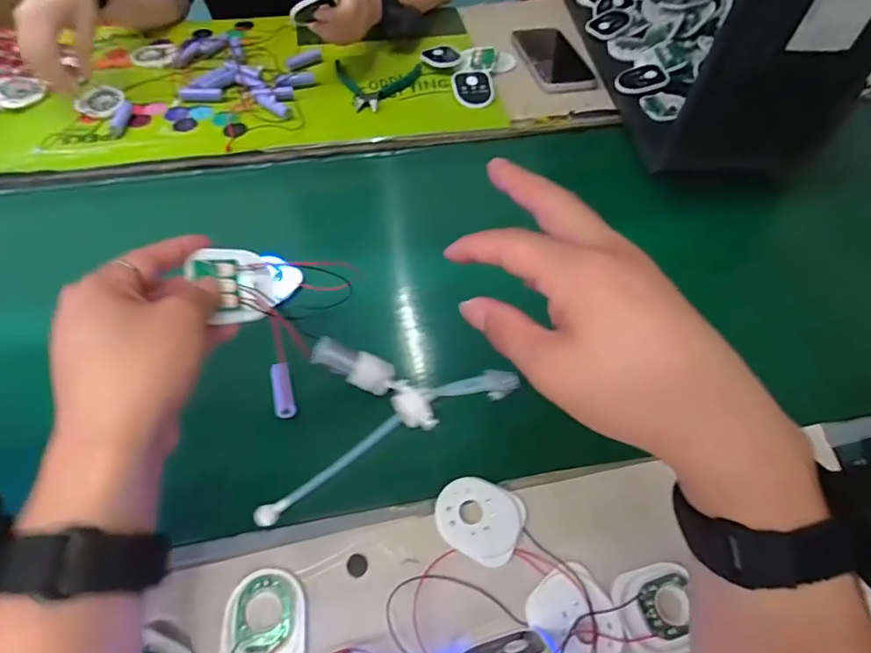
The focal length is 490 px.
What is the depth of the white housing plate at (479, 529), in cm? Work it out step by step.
Edge pixels: (436, 498), (518, 539)
Physical size across the view ≈ 6.0 cm
Apparent size = √((518 - 436)² + (539 - 498)²) = 92 px
Depth = focal length · physical size / apparent size = 490 · 6.0 / 92 = 32.0 cm
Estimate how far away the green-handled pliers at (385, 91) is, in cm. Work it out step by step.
Edge pixels: (335, 71), (421, 74)
Physical size across the view ≈ 10.9 cm
Apparent size = √((421 - 335)² + (74 - 71)²) = 86 px
Depth = focal length · physical size / apparent size = 490 · 10.9 / 86 = 62.1 cm
